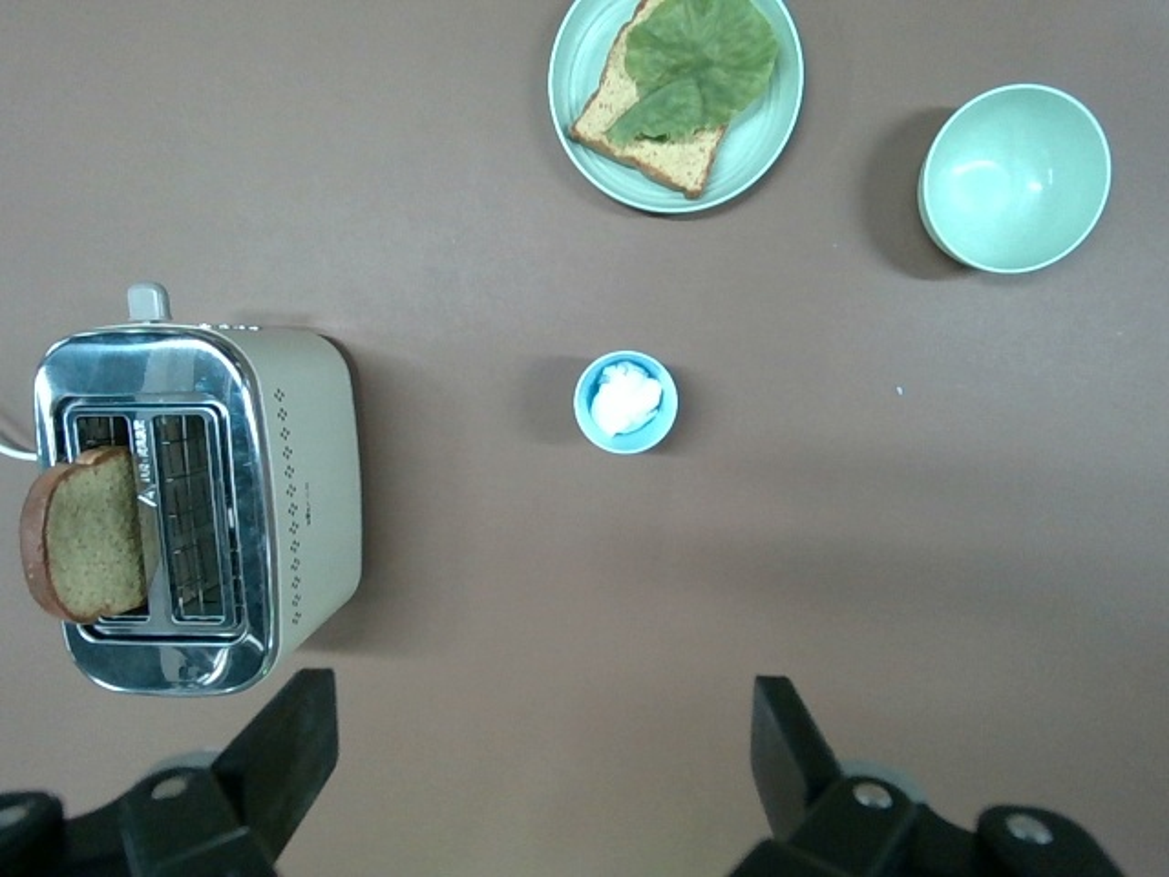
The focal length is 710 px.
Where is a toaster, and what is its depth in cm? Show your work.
Position in the image: (232, 419)
Edge pixels: (187, 325), (218, 693)
Apparent size = √((218 - 187)² + (693 - 325)²) = 369 px
Actual size ≈ 24.9 cm
Depth = focal length · actual size / apparent size = 710 · 24.9 / 369 = 47.9 cm
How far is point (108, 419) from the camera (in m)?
0.455
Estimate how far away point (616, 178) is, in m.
0.573
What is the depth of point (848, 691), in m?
0.639
